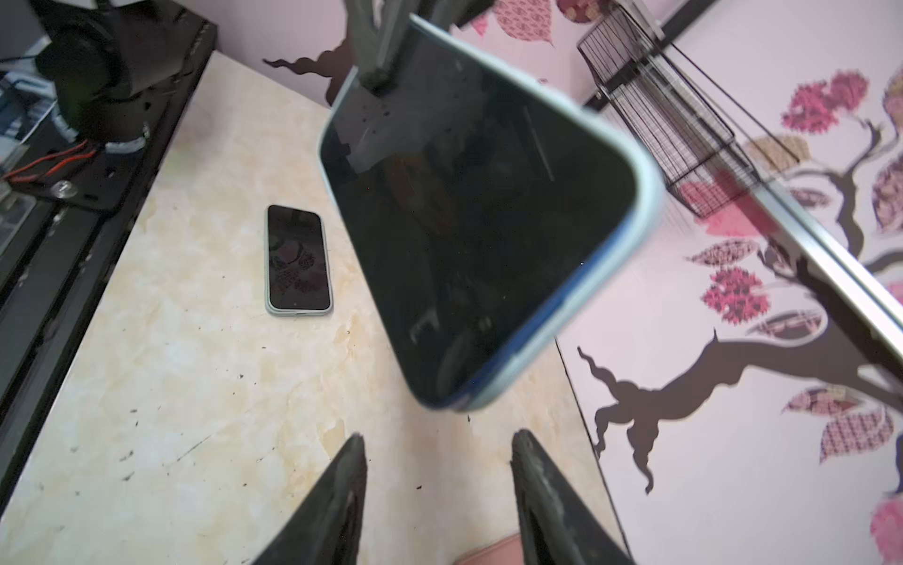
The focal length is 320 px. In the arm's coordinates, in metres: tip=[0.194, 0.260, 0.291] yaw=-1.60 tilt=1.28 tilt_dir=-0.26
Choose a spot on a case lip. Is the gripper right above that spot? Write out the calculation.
Case lip: at (639, 195)
Spot straight below the gripper: (236, 530)
Gap right in the image: about -0.017 m (measured in the arm's xy plane; from this camera angle, the point appears right of the landing spot)
Gap up in the image: about 0.020 m
Image right, in the arm's axes = (cos(yaw), sin(yaw)) = (cos(-1.60), sin(-1.60)) = (-0.029, -1.000)
Image up, in the arm's axes = (-sin(yaw), cos(yaw)) = (1.000, -0.029)
Move = gap right * image right + gap up * image up = -0.017 * (-0.029, -1.000) + 0.020 * (1.000, -0.029) = (0.020, 0.016) m
Target = tip + move = (0.194, 0.260) + (0.020, 0.016) = (0.214, 0.276) m
Length of the move = sqrt(0.020^2 + 0.016^2) = 0.026 m
Lined up (within 0.02 m)? 0.026 >= 0.02, so no
